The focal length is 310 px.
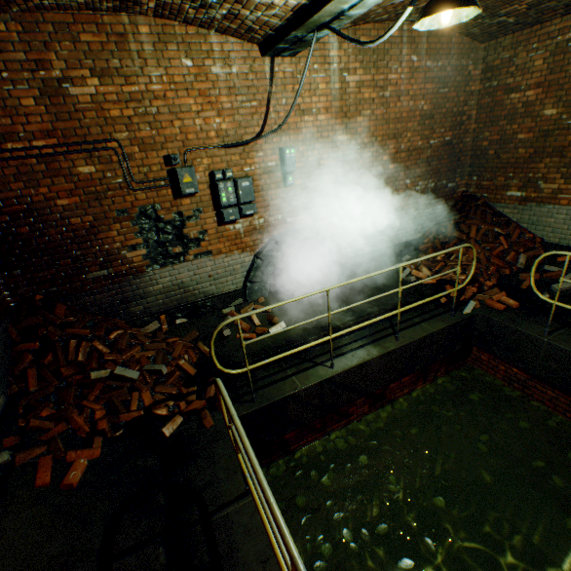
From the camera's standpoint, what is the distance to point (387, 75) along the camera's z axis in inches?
231

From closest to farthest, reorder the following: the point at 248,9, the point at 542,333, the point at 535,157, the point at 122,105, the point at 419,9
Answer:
the point at 248,9 → the point at 122,105 → the point at 542,333 → the point at 419,9 → the point at 535,157

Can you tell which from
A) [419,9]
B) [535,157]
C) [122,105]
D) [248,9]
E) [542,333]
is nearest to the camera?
[248,9]

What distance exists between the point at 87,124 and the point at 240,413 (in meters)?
4.33

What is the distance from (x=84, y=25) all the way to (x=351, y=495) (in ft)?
27.4

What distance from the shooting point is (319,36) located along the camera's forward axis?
166 inches

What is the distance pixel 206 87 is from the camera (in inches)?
184

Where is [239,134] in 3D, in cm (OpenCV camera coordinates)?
(-74, -241, 508)

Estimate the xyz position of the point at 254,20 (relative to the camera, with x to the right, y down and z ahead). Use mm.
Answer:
(-391, -3357, 4069)

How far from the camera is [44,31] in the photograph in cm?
378

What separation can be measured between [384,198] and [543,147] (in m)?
2.98

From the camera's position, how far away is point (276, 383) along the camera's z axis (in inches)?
175

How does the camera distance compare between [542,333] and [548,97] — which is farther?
[548,97]

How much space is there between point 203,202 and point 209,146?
850 mm

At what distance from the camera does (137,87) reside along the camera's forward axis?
4328mm

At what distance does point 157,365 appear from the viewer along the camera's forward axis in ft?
14.8

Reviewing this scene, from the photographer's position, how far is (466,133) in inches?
281

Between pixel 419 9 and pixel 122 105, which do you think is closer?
pixel 122 105

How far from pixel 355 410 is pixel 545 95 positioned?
261 inches

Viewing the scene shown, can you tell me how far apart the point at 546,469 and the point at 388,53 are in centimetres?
776

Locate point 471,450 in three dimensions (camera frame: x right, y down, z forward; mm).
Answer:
(4004, 3574, 6623)

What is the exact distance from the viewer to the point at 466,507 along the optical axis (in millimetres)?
6701

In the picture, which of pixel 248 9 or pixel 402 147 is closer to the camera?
pixel 248 9
